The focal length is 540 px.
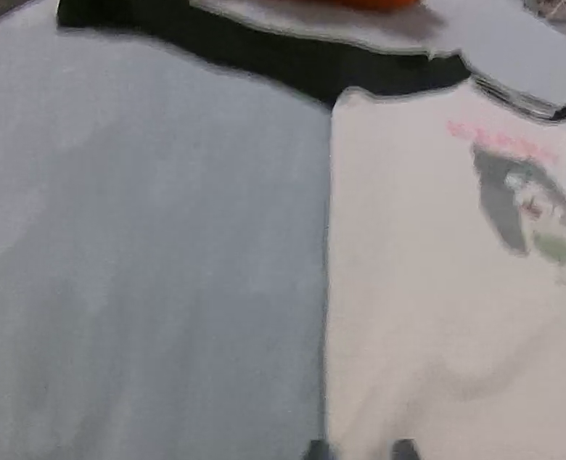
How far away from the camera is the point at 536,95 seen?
0.544 metres

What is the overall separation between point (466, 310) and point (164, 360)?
135 mm

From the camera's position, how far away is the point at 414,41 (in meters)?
0.565

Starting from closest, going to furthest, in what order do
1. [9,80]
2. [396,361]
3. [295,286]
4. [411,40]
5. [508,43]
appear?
[396,361] → [295,286] → [9,80] → [411,40] → [508,43]

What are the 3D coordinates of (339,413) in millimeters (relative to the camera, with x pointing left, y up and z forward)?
(-19, -62, 177)

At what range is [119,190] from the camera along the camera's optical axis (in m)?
0.253

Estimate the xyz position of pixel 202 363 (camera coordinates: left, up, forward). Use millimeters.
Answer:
(29, -46, 188)

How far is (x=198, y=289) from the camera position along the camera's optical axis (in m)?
0.215

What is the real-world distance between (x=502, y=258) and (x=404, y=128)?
128mm

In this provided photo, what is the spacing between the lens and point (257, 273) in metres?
0.229

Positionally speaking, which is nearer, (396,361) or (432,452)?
(432,452)

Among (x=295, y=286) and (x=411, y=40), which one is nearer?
(x=295, y=286)

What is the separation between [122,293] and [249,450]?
0.262 feet

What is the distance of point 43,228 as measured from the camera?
0.223m

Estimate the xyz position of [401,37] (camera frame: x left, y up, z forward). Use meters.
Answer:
(-0.122, 0.214, 0.564)

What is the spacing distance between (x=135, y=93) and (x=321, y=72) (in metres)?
0.141

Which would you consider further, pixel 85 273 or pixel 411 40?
pixel 411 40

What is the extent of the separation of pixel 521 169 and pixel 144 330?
29.3cm

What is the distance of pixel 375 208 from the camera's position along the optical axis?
0.279 metres

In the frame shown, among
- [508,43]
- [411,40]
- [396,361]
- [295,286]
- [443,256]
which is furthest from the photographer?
[508,43]

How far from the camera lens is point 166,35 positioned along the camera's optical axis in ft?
1.325

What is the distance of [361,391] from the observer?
185 mm

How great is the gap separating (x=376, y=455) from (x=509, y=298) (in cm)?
12.5
